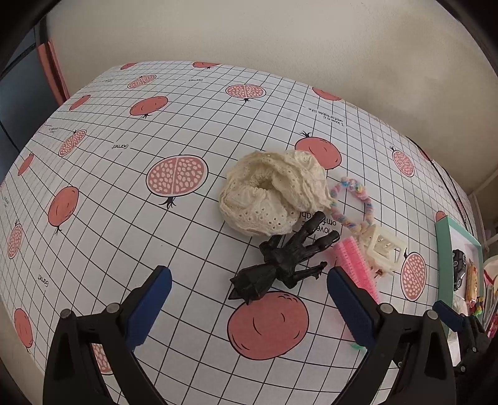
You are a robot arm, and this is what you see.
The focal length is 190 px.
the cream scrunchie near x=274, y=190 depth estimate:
6.4 inches
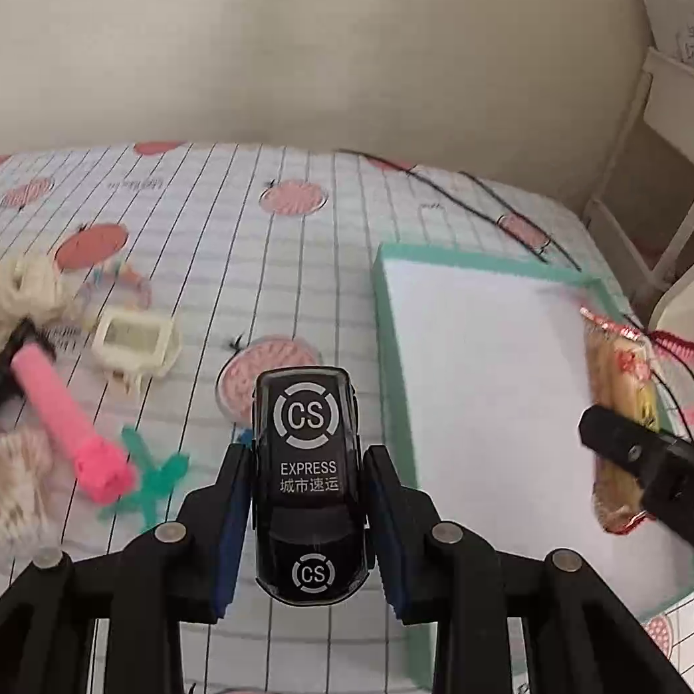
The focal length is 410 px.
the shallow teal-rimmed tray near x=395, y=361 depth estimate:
9.6 inches
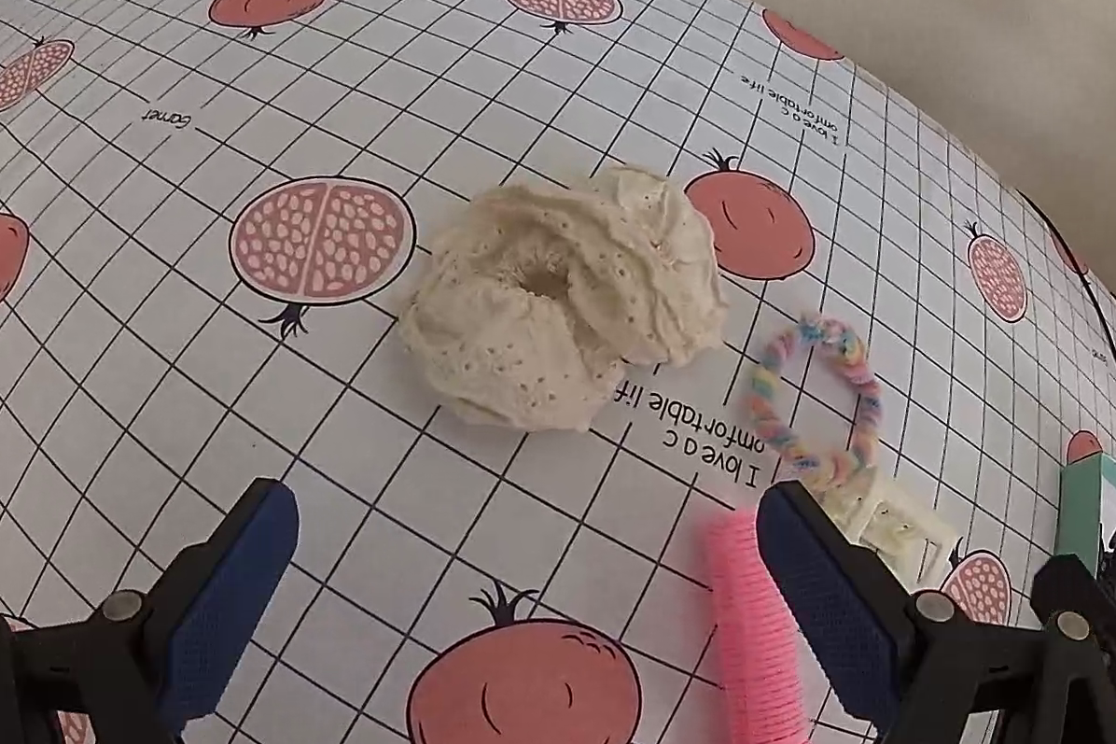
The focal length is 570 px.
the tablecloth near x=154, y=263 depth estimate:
7.5 inches
